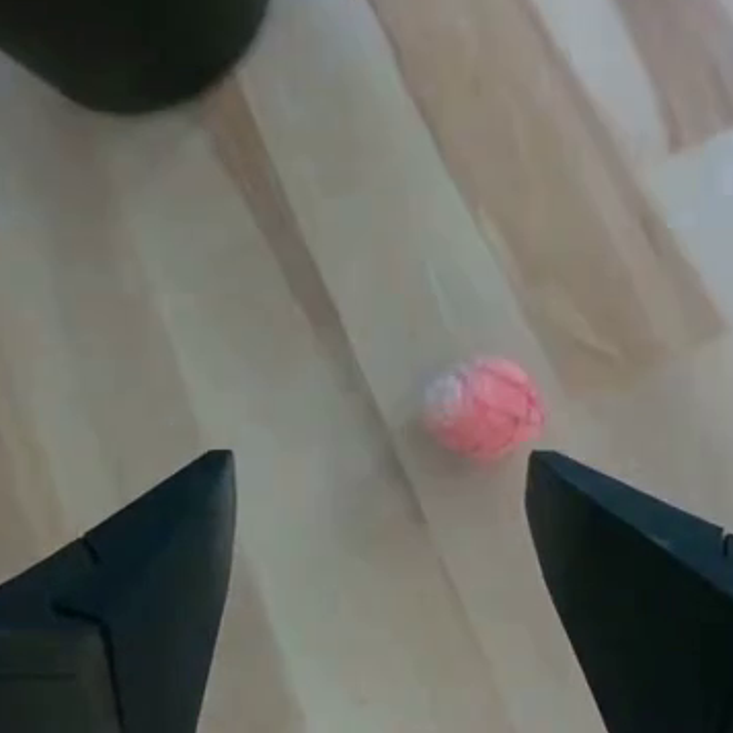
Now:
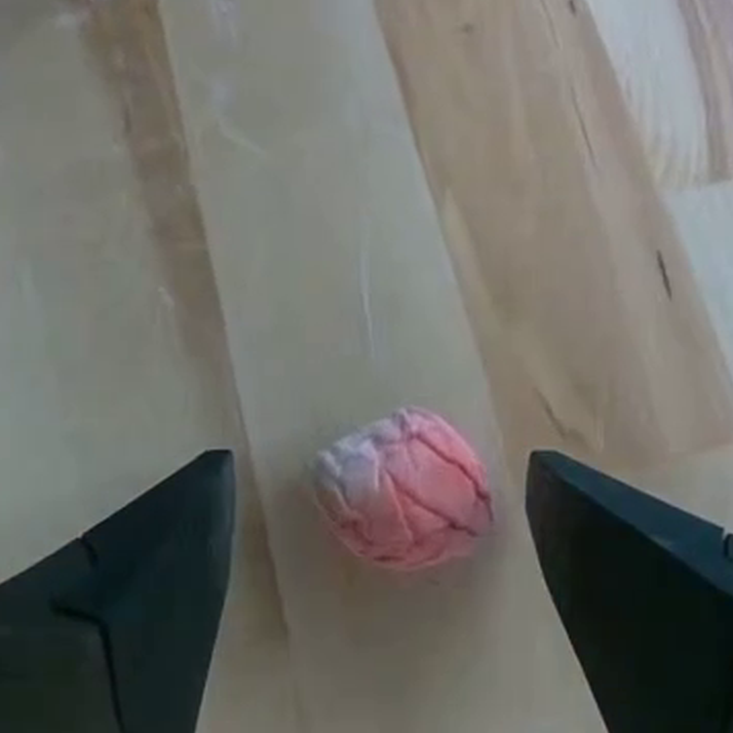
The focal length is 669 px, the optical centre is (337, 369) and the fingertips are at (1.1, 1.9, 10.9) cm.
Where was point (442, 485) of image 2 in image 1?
[505, 396]
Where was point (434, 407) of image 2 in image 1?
[495, 349]
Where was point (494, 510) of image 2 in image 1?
[541, 407]
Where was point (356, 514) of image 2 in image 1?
[452, 423]
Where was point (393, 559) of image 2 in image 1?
[481, 449]
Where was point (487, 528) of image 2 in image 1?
[539, 419]
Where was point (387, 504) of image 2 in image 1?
[471, 414]
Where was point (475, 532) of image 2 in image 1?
[532, 422]
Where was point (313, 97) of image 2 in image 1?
[371, 159]
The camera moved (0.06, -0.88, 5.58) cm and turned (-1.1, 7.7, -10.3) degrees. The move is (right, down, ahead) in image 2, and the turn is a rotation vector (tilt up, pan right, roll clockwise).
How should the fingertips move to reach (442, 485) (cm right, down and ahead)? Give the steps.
In image 1: (505, 396)
Lens distortion: small
With the camera's turn undone = (505, 396) rotated by (1.1, -7.7, 10.3) degrees = (406, 404)
Disparity in y = 404 - 485 = -81 px
Pixels from centre = 404 - 369 = 35 px
Depth = (focal length × move down - pixels from centre × move ahead) / disparity = (669 × (-0.88) - 35 × 5.58) / (-81) = (-588.72 - 195.3) / (-81) = -784.02 / (-81) = 9.7 cm
Right of the camera = (x - centre x) × depth / focal length = (442 - 337) × 9.7 / 669 = 1.5 cm
Down from the camera = (y - centre y) × depth / focal length = (485 - 369) × 9.7 / 669 = 1.7 cm
From the fingertips = (right, down, depth) - fingertips = (1.5, 1.7, 9.7) - (1.1, 1.9, 10.9) = (0.4, -0.2, -1.2) cm
Would the fingertips close on that exact spot? yes
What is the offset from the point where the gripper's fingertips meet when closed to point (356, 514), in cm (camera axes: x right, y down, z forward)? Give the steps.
In image 1: (452, 423)
Lens distortion: small
With the camera's turn undone = (452, 423) rotated by (1.1, -7.7, 10.3) degrees = (351, 421)
Disparity in y = 421 - 514 = -93 px
Pixels from centre = 421 - 369 = 52 px
Depth = (focal length × move down - pixels from centre × move ahead) / disparity = (669 × (-0.88) - 52 × 5.58) / (-93) = (-588.72 - 290.16) / (-93) = -878.88 / (-93) = 9.5 cm
Right of the camera = (x - centre x) × depth / focal length = (356 - 337) × 9.5 / 669 = 0.3 cm
Down from the camera = (y - centre y) × depth / focal length = (514 - 369) × 9.5 / 669 = 2.1 cm
From the fingertips = (right, down, depth) - fingertips = (0.3, 2.1, 9.5) - (1.1, 1.9, 10.9) = (-0.8, 0.2, -1.4) cm
Would the fingertips close on that exact spot? yes
